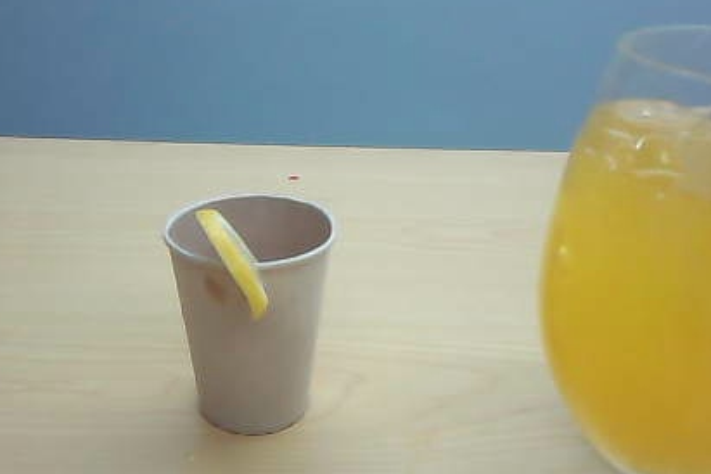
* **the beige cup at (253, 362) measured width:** 5.9 centimetres
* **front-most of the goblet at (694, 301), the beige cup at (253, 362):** the goblet
